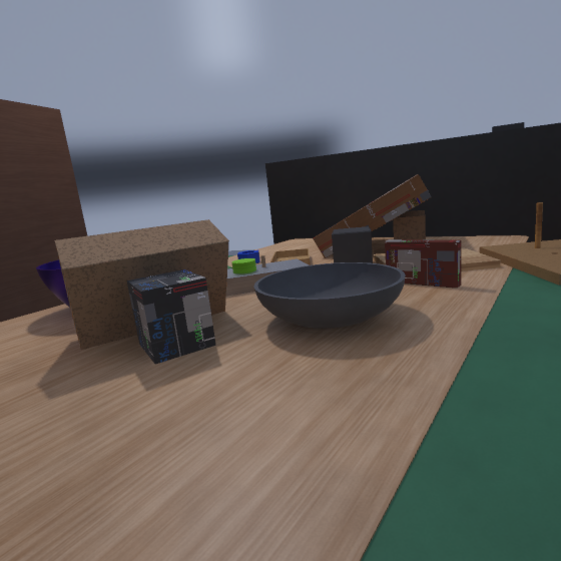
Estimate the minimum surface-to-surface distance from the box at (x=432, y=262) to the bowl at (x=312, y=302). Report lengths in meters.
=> 0.055
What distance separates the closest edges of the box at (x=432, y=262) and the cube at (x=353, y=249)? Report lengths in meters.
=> 0.062
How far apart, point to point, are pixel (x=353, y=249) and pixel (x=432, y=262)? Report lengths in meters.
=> 0.118
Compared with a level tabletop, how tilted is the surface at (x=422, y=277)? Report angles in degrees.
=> 90
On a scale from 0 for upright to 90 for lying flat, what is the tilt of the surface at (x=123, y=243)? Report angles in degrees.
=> 66
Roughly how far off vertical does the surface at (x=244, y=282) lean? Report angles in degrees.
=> 1
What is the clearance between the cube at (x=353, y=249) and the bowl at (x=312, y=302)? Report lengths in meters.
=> 0.110
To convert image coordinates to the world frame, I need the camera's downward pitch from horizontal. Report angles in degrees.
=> 13
